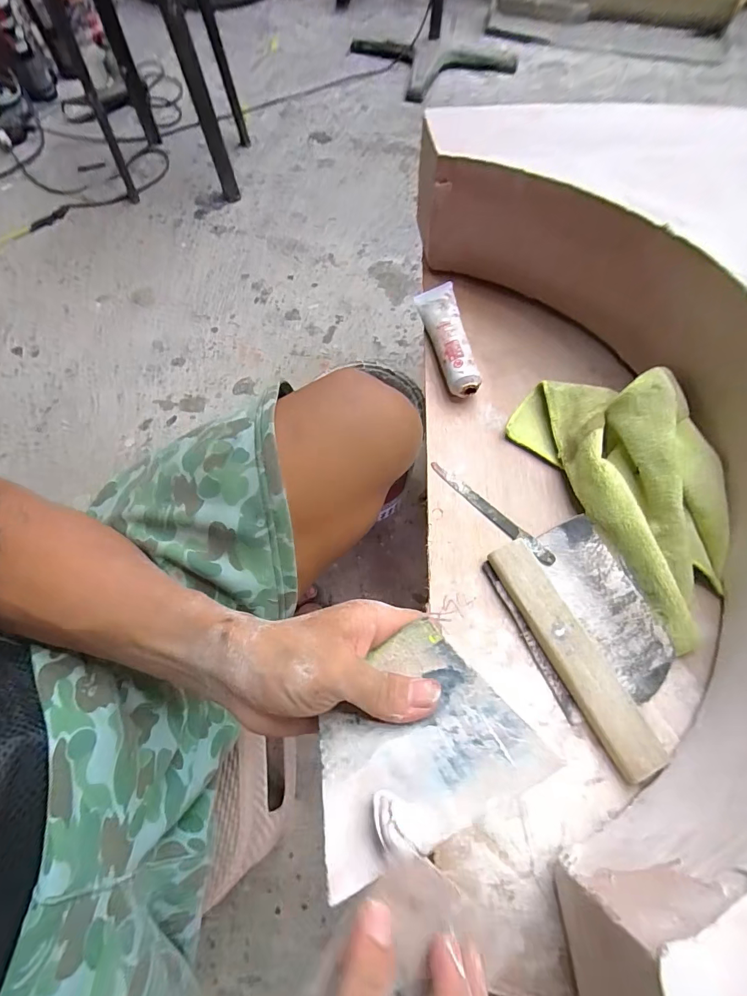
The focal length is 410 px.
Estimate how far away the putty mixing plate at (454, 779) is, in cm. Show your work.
Edge pixels: (328, 903), (557, 757)
True span ≈ 14.1 cm
Span in the image = √((557 − 328)² + (903 − 757)²) = 272 px
Distance from the camera = focal length × true span / span in the image = 410 × 14.1 / 272 = 21.3 cm
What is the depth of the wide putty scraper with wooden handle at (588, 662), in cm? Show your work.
Edge pixels: (504, 544), (652, 779)
True span ≈ 23.9 cm
Span in the image = √((652 − 504)² + (779 − 544)²) = 278 px
Distance from the camera = focal length × true span / span in the image = 410 × 23.9 / 278 = 35.2 cm
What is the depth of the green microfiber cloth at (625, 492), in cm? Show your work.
Edge pixels: (552, 381), (721, 597)
True span ≈ 25.6 cm
Span in the image = √((721 − 552)² + (597 − 381)²) = 274 px
Distance from the camera = focal length × true span / span in the image = 410 × 25.6 / 274 = 38.3 cm
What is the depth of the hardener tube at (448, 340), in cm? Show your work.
Edge pixels: (431, 288), (471, 395)
True span ≈ 13.4 cm
Span in the image = √((471 − 431)² + (395 − 288)²) = 114 px
Distance from the camera = focal length × true span / span in the image = 410 × 13.4 / 114 = 48.2 cm
